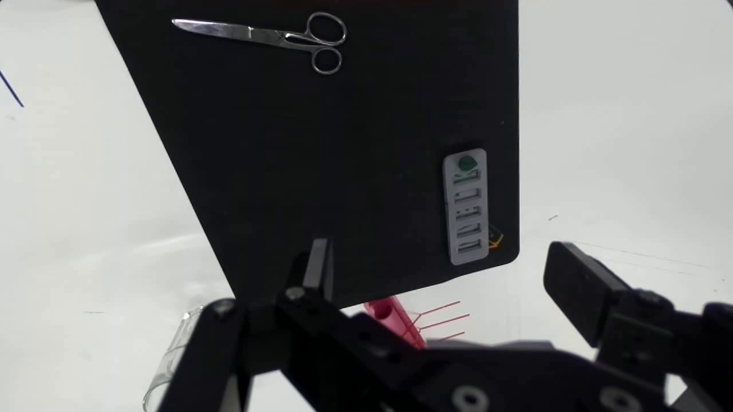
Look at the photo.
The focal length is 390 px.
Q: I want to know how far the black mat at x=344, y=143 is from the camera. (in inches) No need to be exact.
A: It's 16 in away.
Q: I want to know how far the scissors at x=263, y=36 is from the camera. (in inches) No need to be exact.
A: It's 14 in away.
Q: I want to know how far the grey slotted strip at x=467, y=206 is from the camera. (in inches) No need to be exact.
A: It's 18 in away.
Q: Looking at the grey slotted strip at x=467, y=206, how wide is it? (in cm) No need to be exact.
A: That'd be about 5 cm.
